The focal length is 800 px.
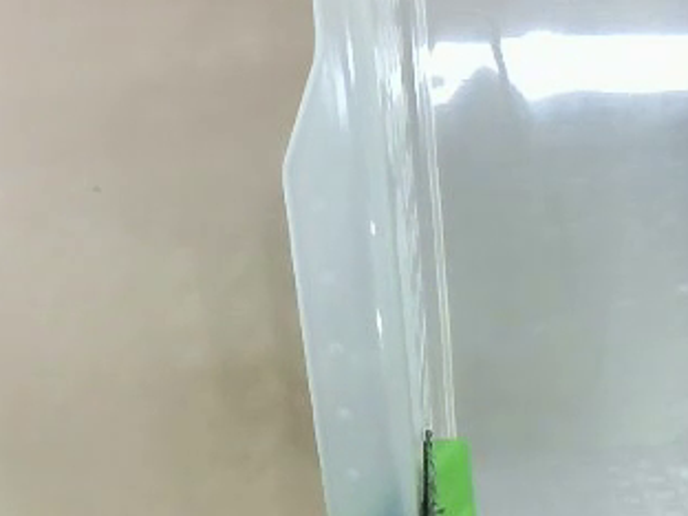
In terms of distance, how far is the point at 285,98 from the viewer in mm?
176

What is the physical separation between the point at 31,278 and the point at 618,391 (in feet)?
0.49

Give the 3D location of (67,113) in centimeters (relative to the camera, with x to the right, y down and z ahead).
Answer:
(-6.6, -3.4, 18.2)

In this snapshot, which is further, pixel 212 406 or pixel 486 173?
pixel 212 406

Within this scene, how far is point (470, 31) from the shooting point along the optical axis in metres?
0.17

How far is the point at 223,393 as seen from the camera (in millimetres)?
199

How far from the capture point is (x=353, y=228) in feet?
0.34

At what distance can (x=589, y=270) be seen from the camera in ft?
0.59

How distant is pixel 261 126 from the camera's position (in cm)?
17.9

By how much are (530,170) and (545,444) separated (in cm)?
7.0

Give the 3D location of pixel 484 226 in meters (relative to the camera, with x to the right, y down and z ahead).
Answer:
(0.032, -0.007, 0.179)

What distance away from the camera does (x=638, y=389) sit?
0.19 meters

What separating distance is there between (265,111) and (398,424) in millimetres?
89

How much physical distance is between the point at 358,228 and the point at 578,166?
0.09 metres

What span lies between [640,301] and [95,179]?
134 mm

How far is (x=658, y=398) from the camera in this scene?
18.8cm

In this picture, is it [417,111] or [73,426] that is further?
[73,426]

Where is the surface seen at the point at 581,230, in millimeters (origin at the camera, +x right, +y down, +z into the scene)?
(54, -6, 178)

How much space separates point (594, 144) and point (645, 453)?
0.268 feet

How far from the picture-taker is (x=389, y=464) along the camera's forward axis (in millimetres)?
111
